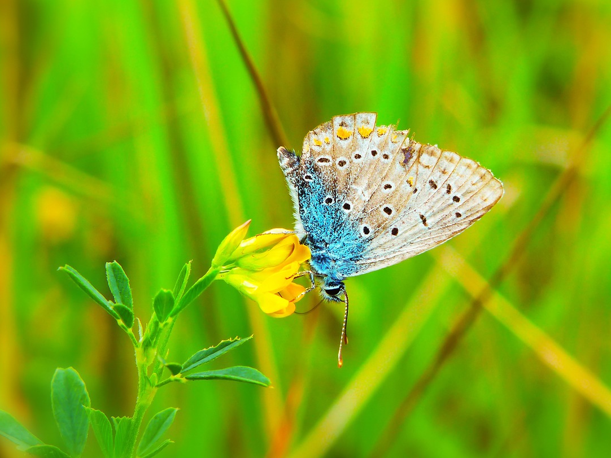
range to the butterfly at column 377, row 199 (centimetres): 7.5
